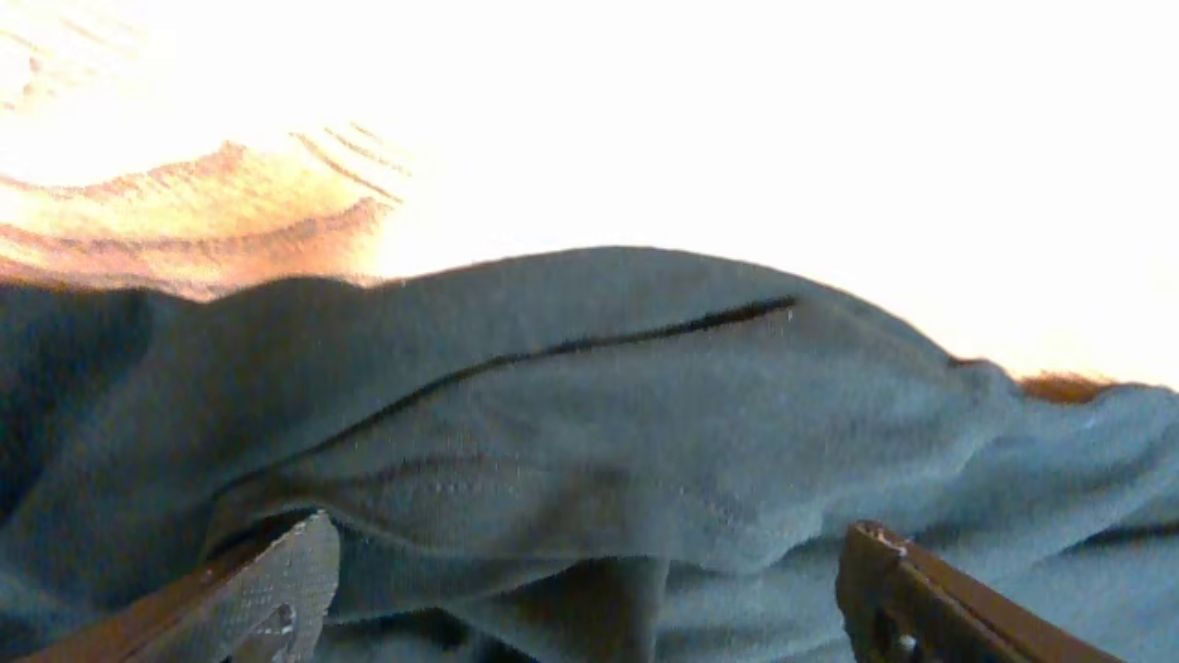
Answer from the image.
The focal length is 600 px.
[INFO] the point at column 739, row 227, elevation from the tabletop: 0 millimeters
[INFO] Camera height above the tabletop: 149 millimeters
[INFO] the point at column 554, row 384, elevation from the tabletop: 22 millimeters
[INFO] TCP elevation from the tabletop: 58 millimeters
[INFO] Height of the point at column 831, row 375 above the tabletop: 36 millimeters
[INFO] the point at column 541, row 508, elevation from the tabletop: 22 millimeters
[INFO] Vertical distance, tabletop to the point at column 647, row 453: 24 millimeters
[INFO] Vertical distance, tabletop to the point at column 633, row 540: 24 millimeters
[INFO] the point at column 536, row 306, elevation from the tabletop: 17 millimeters
